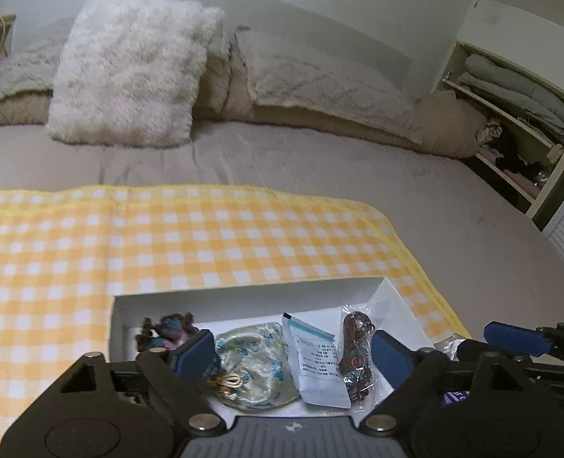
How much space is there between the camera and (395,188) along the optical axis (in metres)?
0.743

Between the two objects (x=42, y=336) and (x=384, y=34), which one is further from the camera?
(x=384, y=34)

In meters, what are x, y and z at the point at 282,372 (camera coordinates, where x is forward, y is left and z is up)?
(0.232, 0.000, -0.121)

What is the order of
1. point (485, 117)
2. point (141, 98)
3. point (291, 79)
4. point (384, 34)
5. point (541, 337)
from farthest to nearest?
point (485, 117)
point (384, 34)
point (291, 79)
point (141, 98)
point (541, 337)

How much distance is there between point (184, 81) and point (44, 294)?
1.616 ft

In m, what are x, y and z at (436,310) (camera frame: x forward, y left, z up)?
(0.418, -0.248, -0.125)

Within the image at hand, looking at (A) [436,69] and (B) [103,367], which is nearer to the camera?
(B) [103,367]

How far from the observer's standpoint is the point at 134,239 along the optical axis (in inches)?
14.27

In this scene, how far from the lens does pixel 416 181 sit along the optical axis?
838mm

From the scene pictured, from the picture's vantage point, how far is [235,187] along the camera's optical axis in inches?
20.12

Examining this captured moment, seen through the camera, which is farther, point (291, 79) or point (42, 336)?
point (291, 79)

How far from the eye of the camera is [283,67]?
791 mm

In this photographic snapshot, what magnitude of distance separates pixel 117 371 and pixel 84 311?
0.245 m

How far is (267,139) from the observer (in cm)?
75.9

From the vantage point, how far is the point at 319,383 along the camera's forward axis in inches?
9.45

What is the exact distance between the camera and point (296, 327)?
0.953ft

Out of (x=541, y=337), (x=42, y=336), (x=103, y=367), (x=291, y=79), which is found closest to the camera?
(x=103, y=367)

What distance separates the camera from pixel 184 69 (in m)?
0.549

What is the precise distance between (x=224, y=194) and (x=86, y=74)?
0.423m

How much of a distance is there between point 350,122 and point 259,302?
790 millimetres

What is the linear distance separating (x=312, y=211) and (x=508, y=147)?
1344 millimetres

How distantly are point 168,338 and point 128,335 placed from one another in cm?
7.7

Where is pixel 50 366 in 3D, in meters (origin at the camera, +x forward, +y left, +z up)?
(0.199, 0.227, -0.123)
